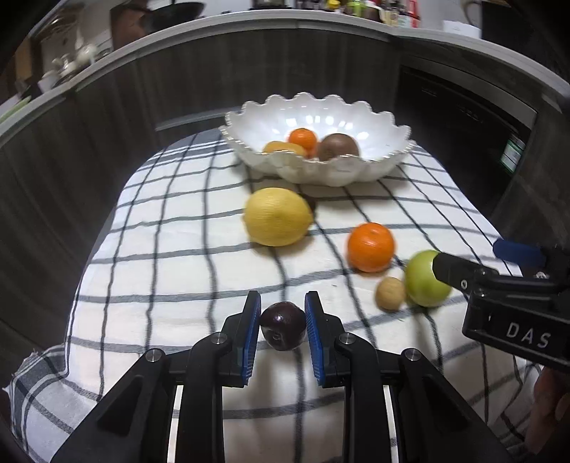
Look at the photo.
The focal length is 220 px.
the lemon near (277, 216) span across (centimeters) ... 6.3
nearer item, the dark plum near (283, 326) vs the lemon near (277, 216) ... dark plum
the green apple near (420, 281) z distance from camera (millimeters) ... 144
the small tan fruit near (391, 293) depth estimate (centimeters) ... 15.4
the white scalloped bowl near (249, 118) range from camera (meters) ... 0.336
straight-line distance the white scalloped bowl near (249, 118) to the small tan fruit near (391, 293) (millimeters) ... 346
